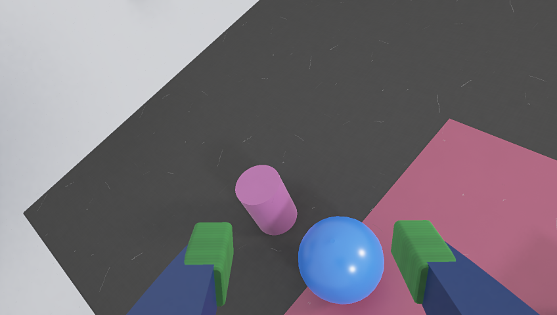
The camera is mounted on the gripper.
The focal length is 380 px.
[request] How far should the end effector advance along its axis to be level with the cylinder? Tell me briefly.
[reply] Estimated 0.152 metres.
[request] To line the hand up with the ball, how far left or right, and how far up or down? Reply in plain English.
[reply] 0.029 metres to the right and 0.080 metres down, then it's aligned.
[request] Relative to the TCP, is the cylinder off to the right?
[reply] No.
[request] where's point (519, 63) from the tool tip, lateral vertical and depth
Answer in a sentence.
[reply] Travel 0.211 metres to the right, 0.013 metres up and 0.258 metres forward.
